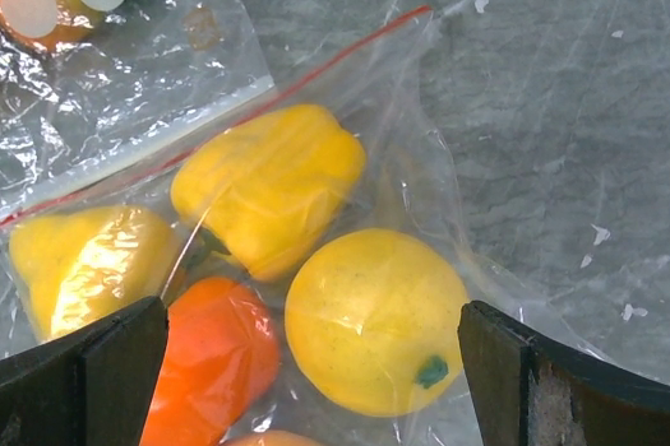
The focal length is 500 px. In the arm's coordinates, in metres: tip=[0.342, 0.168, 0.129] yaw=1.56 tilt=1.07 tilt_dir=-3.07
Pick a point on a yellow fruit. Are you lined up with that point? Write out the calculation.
Yellow fruit: at (374, 303)
Where the gripper would land if lowered straight down: (339, 313)
Offset right in the image ≈ 0.013 m
Offset up in the image ≈ 0.003 m
Image right, in the arm's axes = (cos(yaw), sin(yaw)) = (cos(1.56), sin(1.56)) = (0.011, 1.000)
Image up, in the arm's axes = (-sin(yaw), cos(yaw)) = (-1.000, 0.011)
Move = offset right × image right + offset up × image up = 0.013 × (0.011, 1.000) + 0.003 × (-1.000, 0.011) = (-0.003, 0.013) m
Target = tip + move = (0.342, 0.168) + (-0.003, 0.013) = (0.339, 0.181) m
Length of the move = √((-0.003)² + 0.013²) = 0.013 m
Lined up (within 0.02 m)? 0.013 < 0.02, so yes
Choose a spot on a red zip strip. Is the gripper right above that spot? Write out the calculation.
Red zip strip: at (419, 10)
Where the gripper would land if lowered straight down: (339, 313)
Offset right in the image ≈ 0.036 m
Offset up in the image ≈ 0.179 m
Image right, in the arm's axes = (cos(yaw), sin(yaw)) = (cos(1.56), sin(1.56)) = (0.011, 1.000)
Image up, in the arm's axes = (-sin(yaw), cos(yaw)) = (-1.000, 0.011)
Move = offset right × image right + offset up × image up = 0.036 × (0.011, 1.000) + 0.179 × (-1.000, 0.011) = (-0.179, 0.038) m
Target = tip + move = (0.342, 0.168) + (-0.179, 0.038) = (0.163, 0.206) m
Length of the move = √((-0.179)² + 0.038²) = 0.183 m
Lined up (within 0.02 m)? 0.183 ≥ 0.02, so no
